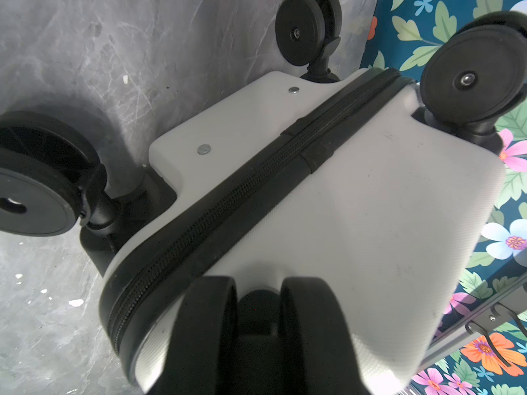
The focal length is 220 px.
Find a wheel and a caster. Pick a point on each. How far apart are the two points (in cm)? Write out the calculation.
Wheel: pixel (16, 195), depth ≈ 11.8 cm
Caster: pixel (309, 19), depth ≈ 21.4 cm
Offset in the image plane ≈ 24.1 cm
Depth offset = 21.4 - 11.8 = 9.6 cm
Total distance = √(offset in the image plane² + depth offset²) = √(24.1² + 9.6²) = 25.9 cm
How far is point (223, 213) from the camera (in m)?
0.126
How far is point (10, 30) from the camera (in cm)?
12.3
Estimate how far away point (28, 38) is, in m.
0.128
